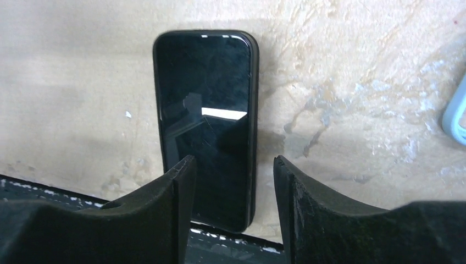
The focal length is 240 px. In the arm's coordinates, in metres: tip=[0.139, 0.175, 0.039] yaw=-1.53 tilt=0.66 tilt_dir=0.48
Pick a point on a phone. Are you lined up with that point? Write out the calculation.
Phone: at (206, 60)
Spot straight below the gripper: (241, 152)
Offset right in the image ≈ -0.024 m
Offset up in the image ≈ 0.059 m
Image right, in the arm's axes = (cos(yaw), sin(yaw)) = (cos(-1.53), sin(-1.53)) = (0.041, -0.999)
Image up, in the arm's axes = (-sin(yaw), cos(yaw)) = (0.999, 0.041)
Move = offset right · image right + offset up · image up = -0.024 · (0.041, -0.999) + 0.059 · (0.999, 0.041) = (0.058, 0.026) m
Target = tip + move = (0.139, 0.175) + (0.058, 0.026) = (0.197, 0.201) m
Length of the move = √(0.058² + 0.026²) = 0.064 m
Lined up (within 0.02 m)? 0.064 ≥ 0.02, so no
